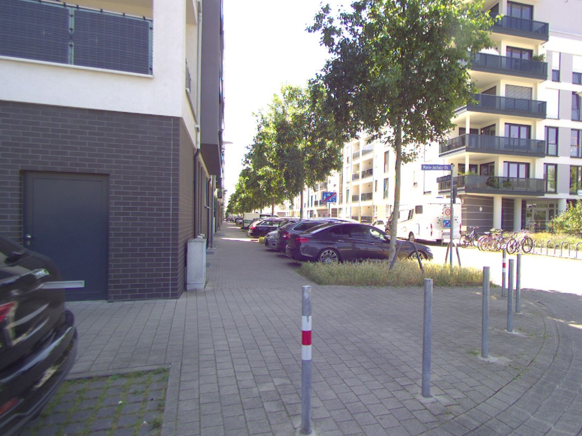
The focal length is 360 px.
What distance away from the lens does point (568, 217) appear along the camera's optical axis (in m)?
19.8

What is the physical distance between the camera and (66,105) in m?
5.95

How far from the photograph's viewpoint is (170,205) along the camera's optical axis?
6.29 metres

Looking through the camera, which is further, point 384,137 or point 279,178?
point 279,178

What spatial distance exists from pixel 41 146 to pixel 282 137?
1576cm

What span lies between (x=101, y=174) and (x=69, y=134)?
0.72m

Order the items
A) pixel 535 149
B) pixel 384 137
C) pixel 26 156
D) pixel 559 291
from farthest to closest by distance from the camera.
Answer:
pixel 535 149 > pixel 384 137 > pixel 559 291 > pixel 26 156

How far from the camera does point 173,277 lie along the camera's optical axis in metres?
6.35

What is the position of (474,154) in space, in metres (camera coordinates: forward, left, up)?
(27.68, -14.38, 4.79)

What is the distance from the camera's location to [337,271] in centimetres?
863

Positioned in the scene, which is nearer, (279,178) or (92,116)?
(92,116)

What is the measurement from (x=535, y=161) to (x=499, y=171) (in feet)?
10.3

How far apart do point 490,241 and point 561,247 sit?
3.49 meters

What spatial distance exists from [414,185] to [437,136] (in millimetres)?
24656

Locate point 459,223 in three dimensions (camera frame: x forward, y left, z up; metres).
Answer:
(21.90, -10.44, -0.33)

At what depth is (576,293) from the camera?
7.36m

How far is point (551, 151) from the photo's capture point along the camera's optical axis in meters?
27.5

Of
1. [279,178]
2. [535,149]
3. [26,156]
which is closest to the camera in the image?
[26,156]

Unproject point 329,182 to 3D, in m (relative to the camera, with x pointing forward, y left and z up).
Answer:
(61.18, -6.57, 5.69)

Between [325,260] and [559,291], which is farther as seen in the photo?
[325,260]

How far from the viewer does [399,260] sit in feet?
31.6

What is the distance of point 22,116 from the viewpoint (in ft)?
19.0

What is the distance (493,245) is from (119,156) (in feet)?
57.1
